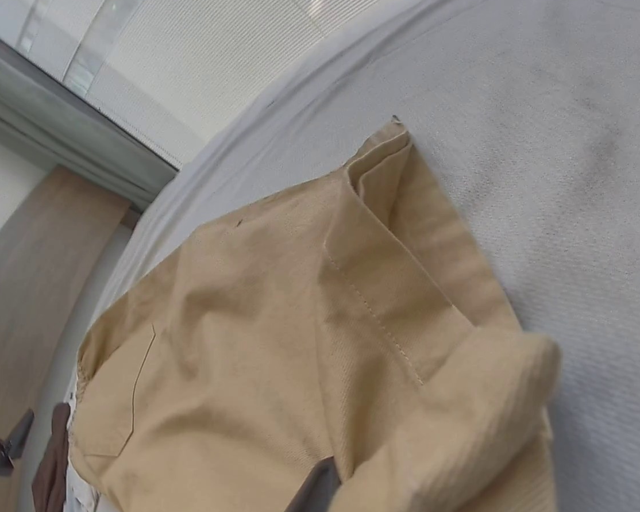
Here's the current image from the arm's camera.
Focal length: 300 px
Between the spot at (269,281) and the spot at (266,95), the one that comes first in depth is the spot at (269,281).
Between the spot at (204,103) and the spot at (582,120), the one that comes first in depth is the spot at (582,120).
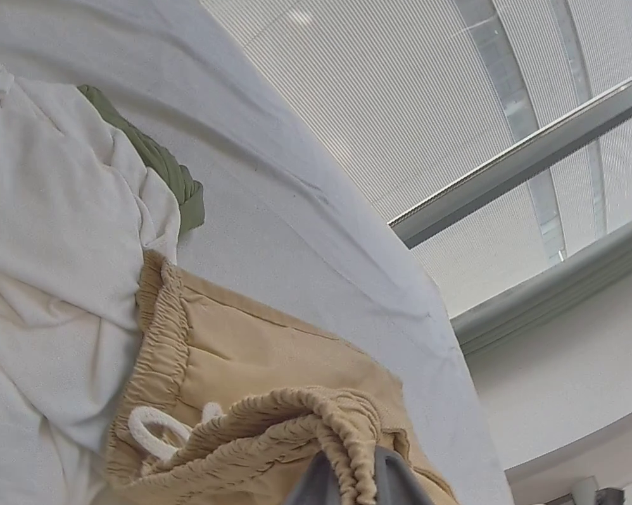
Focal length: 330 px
Between the spot at (173,359) and the spot at (586,431), the one that comes first in depth is the spot at (173,359).
Between the spot at (251,236) and the spot at (411,306), the one that comes first in depth is the spot at (251,236).
